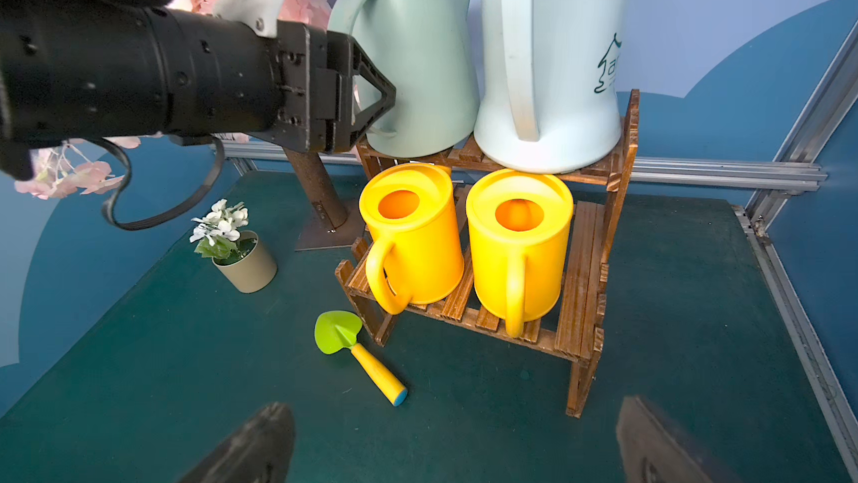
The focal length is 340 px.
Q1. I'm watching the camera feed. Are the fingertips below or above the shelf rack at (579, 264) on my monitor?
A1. Below.

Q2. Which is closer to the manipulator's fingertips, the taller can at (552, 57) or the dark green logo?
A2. The taller can.

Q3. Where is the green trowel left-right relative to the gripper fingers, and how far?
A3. Left 12.2 cm.

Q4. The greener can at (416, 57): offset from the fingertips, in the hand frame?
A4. Left 2.2 cm, up 8.8 cm and forward 26.0 cm.

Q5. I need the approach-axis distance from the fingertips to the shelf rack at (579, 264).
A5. 27.4 cm.

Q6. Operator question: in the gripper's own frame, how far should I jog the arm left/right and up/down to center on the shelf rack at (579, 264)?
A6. Right 15.9 cm and down 11.1 cm.

